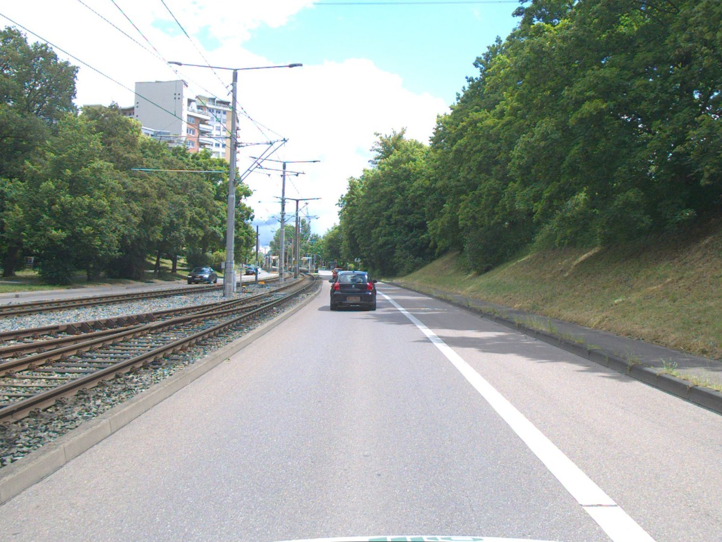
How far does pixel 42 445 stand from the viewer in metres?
5.86

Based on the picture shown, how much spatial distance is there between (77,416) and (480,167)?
40.8 m

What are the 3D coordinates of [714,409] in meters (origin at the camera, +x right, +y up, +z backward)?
(3.99, -1.49, -8.11)

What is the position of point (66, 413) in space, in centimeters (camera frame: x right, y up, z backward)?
(-308, -142, -776)

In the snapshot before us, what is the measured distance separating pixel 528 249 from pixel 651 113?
17817 millimetres

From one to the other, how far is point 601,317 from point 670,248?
6388 millimetres

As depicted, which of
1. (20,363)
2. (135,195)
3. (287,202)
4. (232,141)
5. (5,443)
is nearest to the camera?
(5,443)

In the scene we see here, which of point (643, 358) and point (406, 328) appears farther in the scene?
point (406, 328)

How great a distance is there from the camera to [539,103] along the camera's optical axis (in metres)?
25.8

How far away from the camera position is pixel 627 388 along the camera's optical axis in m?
9.57

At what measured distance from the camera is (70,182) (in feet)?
146

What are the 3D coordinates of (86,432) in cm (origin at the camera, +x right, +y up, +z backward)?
(-233, -131, -629)

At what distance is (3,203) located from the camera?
47142 millimetres

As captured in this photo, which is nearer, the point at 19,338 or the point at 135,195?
the point at 19,338

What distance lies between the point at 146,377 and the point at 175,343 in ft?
18.5

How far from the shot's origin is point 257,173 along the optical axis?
117ft

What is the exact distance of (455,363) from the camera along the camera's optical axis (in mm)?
11990

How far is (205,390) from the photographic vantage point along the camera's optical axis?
9.19 m

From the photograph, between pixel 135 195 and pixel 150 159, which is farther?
pixel 150 159

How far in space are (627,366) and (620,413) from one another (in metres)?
3.40

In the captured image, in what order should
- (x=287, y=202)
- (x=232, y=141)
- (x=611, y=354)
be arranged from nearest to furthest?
(x=611, y=354) → (x=232, y=141) → (x=287, y=202)

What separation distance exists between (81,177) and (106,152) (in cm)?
960

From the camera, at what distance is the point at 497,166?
44.4 m
